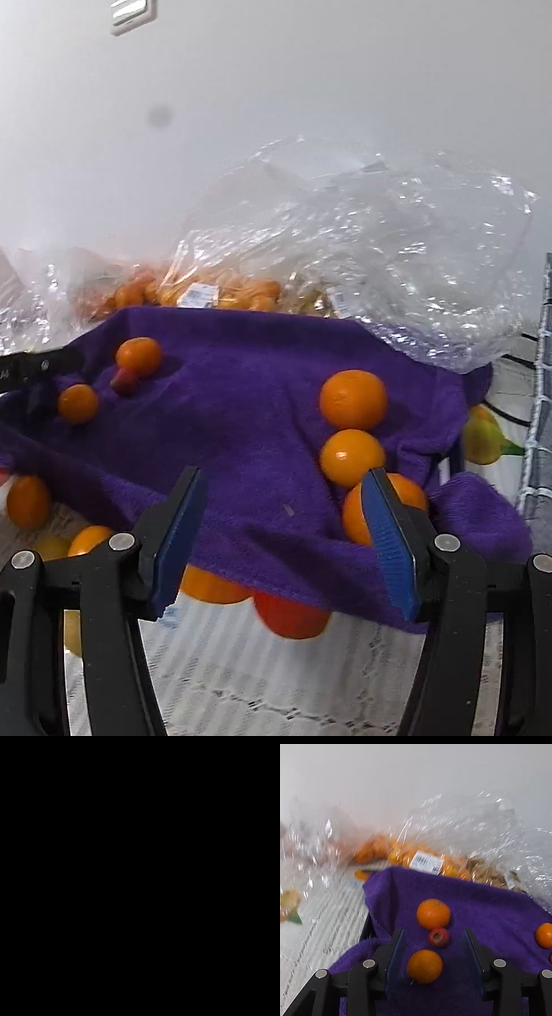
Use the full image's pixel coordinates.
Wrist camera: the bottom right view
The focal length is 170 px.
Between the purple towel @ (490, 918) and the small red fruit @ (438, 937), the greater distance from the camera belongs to the purple towel.
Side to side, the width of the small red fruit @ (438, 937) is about 25 millimetres.
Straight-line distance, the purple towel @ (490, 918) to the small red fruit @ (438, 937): 115 millimetres.
